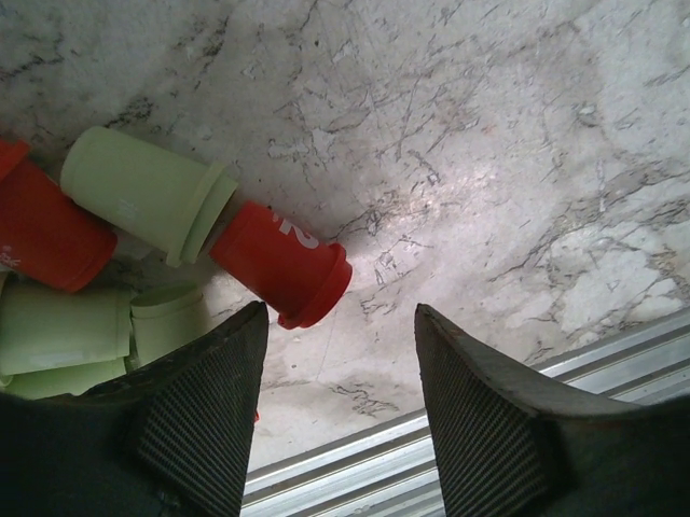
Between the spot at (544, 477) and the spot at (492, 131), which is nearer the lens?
the spot at (544, 477)
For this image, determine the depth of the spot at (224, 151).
approx. 14.6 cm
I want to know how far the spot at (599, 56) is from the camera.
approx. 16.3 cm
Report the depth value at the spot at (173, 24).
approx. 12.7 cm
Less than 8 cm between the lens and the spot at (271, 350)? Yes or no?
no
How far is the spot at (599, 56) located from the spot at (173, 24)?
approx. 15.6 cm
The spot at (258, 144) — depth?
approx. 14.8 cm
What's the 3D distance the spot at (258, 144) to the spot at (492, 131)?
approx. 9.1 cm
